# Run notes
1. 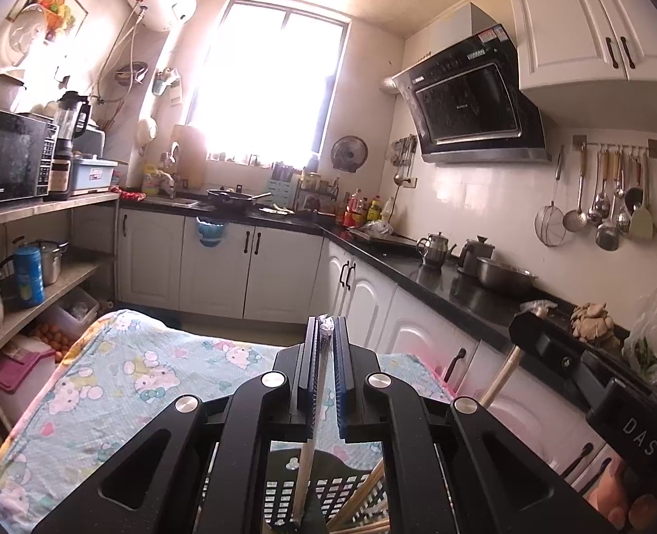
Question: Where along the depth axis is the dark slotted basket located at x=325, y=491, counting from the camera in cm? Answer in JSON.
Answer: {"result_cm": 20.0}

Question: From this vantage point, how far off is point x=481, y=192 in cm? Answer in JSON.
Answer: {"result_cm": 119.6}

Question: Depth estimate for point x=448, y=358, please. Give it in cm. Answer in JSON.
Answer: {"result_cm": 63.0}

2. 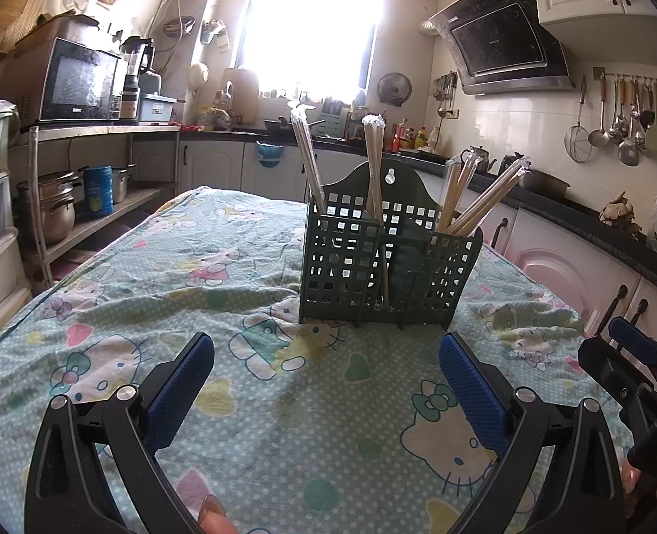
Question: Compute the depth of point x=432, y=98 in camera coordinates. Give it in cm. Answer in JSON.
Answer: {"result_cm": 187.7}

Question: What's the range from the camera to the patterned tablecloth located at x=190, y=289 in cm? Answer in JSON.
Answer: {"result_cm": 25.8}

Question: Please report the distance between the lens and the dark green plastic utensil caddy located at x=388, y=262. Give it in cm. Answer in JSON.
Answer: {"result_cm": 26.4}

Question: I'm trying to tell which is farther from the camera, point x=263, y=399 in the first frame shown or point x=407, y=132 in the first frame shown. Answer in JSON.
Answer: {"result": "point x=407, y=132 in the first frame shown"}

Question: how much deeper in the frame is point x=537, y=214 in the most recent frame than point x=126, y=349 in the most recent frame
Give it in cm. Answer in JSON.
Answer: {"result_cm": 33.7}

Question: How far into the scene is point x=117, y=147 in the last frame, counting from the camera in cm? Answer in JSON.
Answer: {"result_cm": 121.6}

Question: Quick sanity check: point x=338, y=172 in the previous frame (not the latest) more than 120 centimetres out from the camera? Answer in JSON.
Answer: {"result": true}

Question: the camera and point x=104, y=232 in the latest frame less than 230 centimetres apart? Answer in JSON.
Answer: {"result": true}

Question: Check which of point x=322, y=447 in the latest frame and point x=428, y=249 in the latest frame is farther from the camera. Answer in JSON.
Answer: {"result": "point x=428, y=249 in the latest frame"}

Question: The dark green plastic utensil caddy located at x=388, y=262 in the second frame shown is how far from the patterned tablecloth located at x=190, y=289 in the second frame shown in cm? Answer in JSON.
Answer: {"result_cm": 20.0}

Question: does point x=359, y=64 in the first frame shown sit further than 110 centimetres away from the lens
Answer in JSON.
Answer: {"result": true}

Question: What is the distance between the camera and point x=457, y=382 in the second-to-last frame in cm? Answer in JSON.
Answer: {"result_cm": 57.9}

